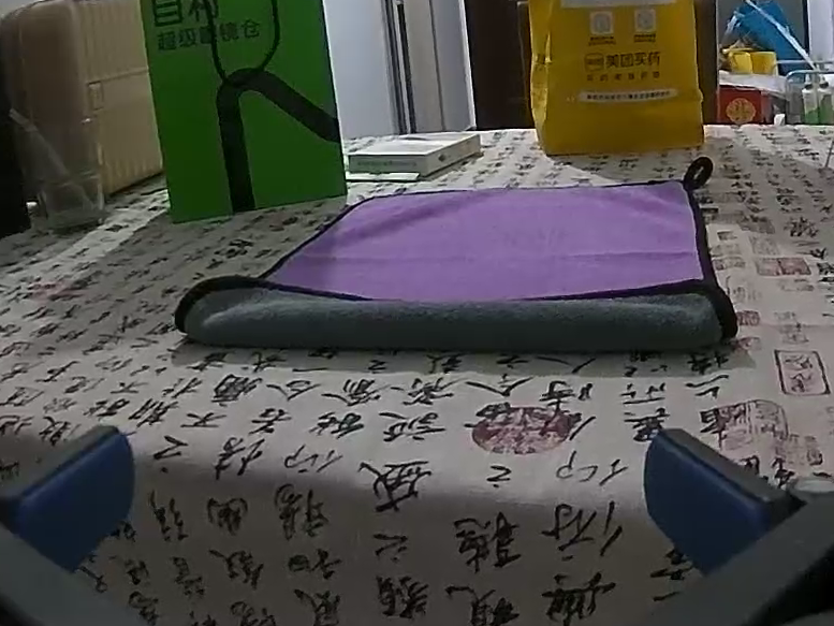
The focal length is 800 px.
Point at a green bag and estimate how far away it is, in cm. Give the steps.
Location: (231, 3)
Endpoints: (151, 80), (328, 57)
Size in the image = √((328 - 151)² + (80 - 57)²) = 178 px
Actual size ≈ 16.6 cm
Distance = focal length × actual size / size in the image = 800 × 16.6 / 178 = 74.6 cm
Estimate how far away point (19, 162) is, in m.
0.763
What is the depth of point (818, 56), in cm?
270.4
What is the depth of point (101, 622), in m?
0.061
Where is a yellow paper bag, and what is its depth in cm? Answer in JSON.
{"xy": [613, 71], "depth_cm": 79.6}
